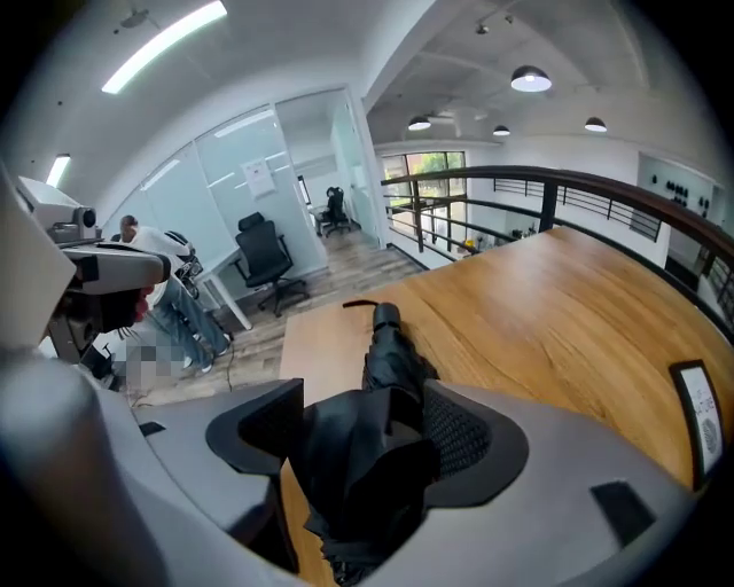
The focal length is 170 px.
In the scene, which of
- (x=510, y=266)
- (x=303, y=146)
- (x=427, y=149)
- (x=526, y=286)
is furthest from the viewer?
(x=427, y=149)

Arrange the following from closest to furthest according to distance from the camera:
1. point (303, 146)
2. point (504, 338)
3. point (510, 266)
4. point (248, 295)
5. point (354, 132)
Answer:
point (504, 338), point (510, 266), point (354, 132), point (248, 295), point (303, 146)

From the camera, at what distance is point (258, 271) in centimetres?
178.9

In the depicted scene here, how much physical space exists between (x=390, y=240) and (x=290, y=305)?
5.458 ft

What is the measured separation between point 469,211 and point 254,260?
6693 mm

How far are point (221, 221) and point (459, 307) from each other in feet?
8.81

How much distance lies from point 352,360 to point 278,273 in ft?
5.32

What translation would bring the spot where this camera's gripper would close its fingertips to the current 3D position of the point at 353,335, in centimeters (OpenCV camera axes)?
(-1.4, 1.5, 17.3)

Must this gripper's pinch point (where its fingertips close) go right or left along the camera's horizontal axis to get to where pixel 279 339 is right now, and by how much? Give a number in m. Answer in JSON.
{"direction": "left", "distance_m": 0.767}

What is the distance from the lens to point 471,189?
5121 millimetres

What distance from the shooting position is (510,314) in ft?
0.77

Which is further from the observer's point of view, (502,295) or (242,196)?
(242,196)

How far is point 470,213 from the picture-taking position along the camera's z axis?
5402 millimetres

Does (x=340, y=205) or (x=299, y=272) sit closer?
(x=299, y=272)

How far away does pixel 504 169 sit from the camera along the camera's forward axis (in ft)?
2.16

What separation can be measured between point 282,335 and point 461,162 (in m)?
7.47

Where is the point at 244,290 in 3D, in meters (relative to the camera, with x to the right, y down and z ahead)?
(-1.809, -0.051, 2.270)

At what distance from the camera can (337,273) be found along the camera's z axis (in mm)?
2208

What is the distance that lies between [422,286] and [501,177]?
37.14 inches

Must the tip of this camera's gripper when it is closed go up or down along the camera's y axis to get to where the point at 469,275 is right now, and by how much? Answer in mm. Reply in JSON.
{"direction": "up", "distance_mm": 92}

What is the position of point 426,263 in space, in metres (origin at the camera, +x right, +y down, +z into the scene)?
(0.637, -0.332, 1.785)

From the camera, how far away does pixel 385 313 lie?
242 millimetres

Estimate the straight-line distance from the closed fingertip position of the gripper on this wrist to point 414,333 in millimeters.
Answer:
177

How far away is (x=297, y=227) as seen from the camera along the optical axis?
2.10 meters

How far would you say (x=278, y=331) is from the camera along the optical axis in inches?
59.50

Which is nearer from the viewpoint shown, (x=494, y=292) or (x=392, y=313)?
(x=392, y=313)

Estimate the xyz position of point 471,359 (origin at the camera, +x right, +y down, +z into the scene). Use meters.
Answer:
(0.140, 0.087, 0.202)
